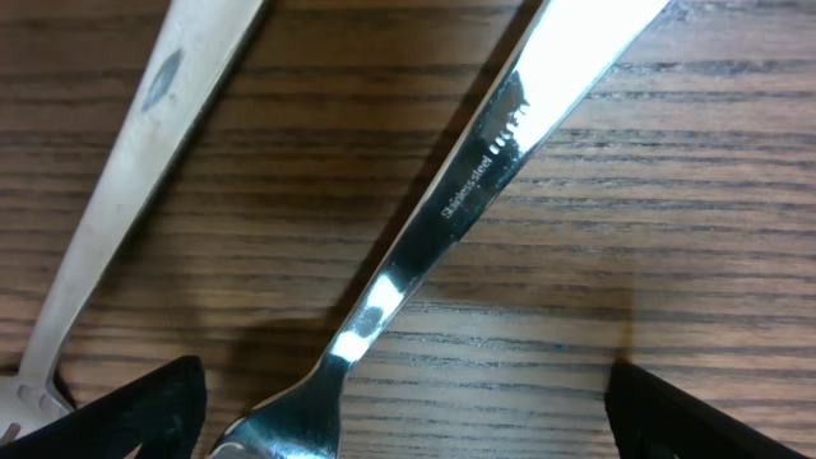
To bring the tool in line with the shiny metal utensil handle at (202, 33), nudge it left.
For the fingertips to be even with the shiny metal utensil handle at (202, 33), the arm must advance 0.008m.
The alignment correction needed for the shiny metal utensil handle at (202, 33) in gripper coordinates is 0.035m left and 0.071m up.
